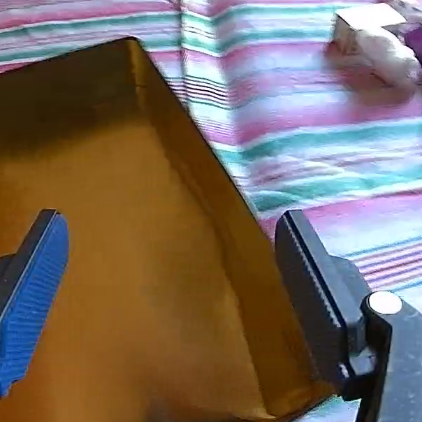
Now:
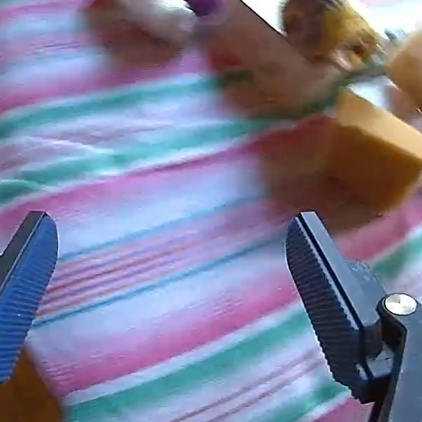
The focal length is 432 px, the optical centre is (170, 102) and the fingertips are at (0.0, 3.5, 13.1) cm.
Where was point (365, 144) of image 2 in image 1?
out of view
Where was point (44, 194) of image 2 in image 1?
[306, 206]
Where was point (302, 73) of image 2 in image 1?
out of view
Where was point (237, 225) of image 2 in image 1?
out of view
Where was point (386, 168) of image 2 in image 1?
out of view
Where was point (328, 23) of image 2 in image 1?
out of view
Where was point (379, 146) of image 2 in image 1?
out of view
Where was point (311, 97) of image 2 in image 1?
out of view
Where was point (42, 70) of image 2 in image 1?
[294, 101]
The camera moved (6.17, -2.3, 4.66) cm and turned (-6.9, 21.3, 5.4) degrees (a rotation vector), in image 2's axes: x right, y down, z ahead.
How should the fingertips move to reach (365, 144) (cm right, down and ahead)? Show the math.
Same point in image 1: out of view, so can't triangulate
Depth: about 24.6 cm
Right of the camera: about 12.0 cm
Down from the camera: about 2.6 cm
From the fingertips = (right, down, depth) - fingertips = (12.0, 2.6, 24.6) - (0.0, 3.5, 13.1) = (12.0, -0.9, 11.5) cm
Is that point where the fingertips would close? no
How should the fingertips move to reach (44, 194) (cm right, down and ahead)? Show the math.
Same point in image 1: (306, 206)
Lens distortion: too large to triangulate
Depth: about 24.0 cm
Right of the camera: about -7.4 cm
Down from the camera: about 5.3 cm
From the fingertips = (right, down, depth) - fingertips = (-7.4, 5.3, 24.0) - (0.0, 3.5, 13.1) = (-7.4, 1.8, 10.9) cm
Is that point where the fingertips would close? no
